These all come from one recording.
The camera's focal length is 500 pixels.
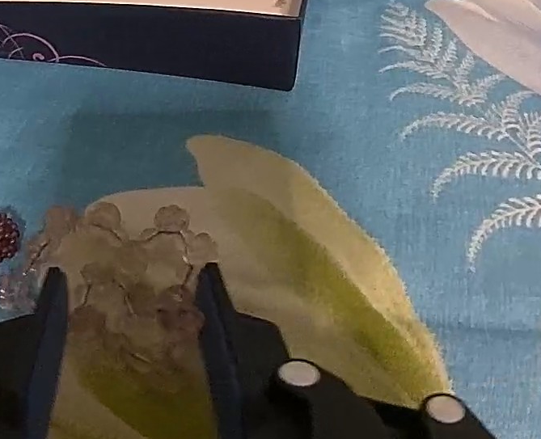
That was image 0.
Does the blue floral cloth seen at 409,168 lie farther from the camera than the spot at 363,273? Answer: Yep
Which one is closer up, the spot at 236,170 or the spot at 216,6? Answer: The spot at 236,170
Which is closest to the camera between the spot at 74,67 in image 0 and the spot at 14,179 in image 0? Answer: The spot at 14,179 in image 0
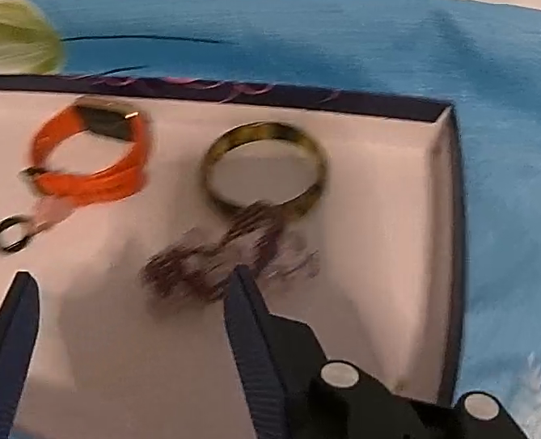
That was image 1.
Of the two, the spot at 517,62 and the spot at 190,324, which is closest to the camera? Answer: The spot at 190,324
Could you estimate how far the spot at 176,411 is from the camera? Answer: 17 cm
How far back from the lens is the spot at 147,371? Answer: 18 cm
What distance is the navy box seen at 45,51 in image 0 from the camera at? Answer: 17 cm
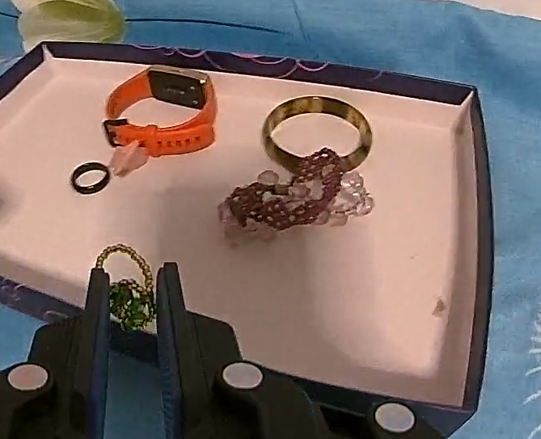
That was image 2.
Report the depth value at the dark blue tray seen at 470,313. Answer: 19 cm
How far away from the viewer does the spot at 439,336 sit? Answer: 20 cm
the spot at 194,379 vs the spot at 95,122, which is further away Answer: The spot at 95,122
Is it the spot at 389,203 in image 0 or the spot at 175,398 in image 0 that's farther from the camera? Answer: The spot at 389,203 in image 0
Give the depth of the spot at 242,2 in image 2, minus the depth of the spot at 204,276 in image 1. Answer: 15 cm
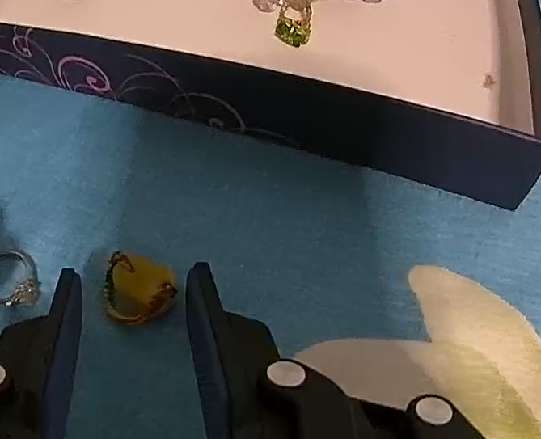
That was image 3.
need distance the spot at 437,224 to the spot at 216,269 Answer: 7 cm
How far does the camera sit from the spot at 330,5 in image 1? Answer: 27 cm
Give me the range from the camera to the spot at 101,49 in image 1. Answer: 32 cm
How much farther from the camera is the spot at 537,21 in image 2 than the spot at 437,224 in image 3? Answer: 15 cm
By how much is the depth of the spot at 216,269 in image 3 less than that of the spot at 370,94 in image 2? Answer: 14 cm
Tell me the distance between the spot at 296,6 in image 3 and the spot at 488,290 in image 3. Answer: 14 cm
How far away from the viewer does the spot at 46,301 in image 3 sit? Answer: 13 cm
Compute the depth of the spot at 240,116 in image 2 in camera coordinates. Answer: 29 cm
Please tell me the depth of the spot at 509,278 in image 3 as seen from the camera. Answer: 14 cm
